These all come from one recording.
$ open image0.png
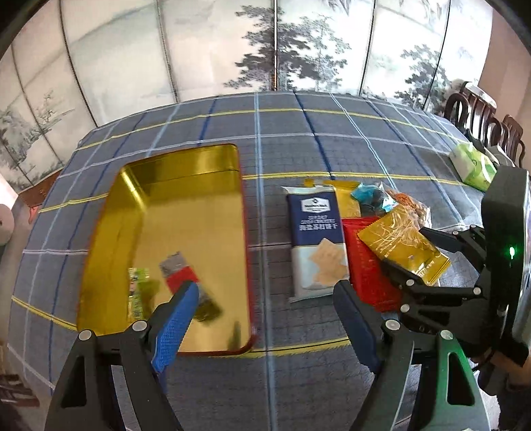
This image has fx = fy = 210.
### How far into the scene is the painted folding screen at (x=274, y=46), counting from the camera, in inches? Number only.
27.1

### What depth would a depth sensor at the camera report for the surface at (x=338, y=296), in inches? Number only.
3.8

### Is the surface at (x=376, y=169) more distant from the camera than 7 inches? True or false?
True.

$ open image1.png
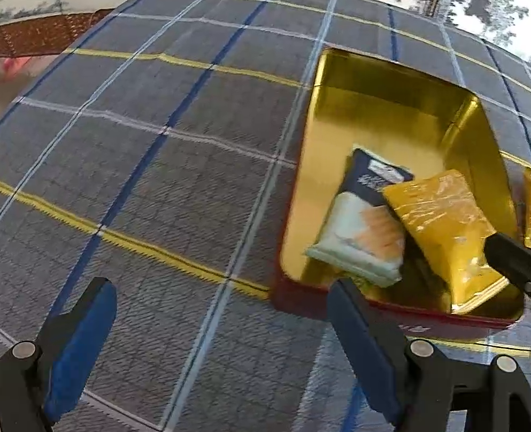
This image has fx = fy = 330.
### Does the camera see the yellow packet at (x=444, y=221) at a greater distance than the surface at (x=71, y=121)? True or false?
False.

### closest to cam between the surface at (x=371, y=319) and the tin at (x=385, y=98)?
surface at (x=371, y=319)

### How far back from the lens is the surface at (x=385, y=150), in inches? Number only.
11.0

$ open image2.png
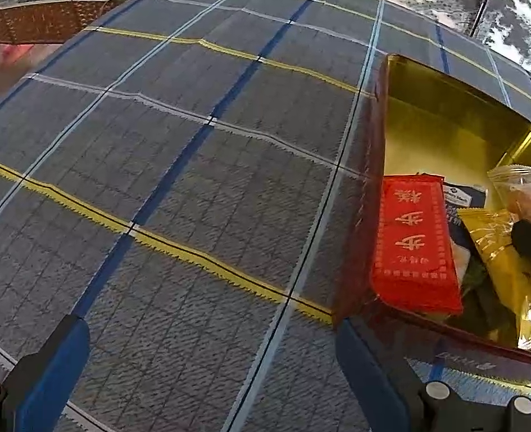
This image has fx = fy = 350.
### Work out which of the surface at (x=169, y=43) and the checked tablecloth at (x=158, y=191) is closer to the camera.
checked tablecloth at (x=158, y=191)

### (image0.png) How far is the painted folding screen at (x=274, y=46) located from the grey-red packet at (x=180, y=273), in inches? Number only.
37.2

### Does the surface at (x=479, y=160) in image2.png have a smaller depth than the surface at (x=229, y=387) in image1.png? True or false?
False.

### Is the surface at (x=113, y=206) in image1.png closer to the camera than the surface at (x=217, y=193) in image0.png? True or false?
True.

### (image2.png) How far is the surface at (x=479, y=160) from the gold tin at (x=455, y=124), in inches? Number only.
1.7

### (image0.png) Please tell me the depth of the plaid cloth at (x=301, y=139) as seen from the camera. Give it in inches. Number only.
13.5

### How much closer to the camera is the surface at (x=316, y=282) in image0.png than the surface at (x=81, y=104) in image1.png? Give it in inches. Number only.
4.3

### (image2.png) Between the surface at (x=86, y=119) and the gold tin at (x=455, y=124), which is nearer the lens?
surface at (x=86, y=119)

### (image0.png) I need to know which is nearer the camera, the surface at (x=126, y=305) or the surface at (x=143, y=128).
surface at (x=126, y=305)

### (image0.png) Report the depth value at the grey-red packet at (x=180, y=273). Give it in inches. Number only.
6.5

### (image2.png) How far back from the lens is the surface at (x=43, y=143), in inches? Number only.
8.9

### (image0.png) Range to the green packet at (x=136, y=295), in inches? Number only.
6.6

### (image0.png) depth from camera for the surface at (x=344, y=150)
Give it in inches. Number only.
12.8

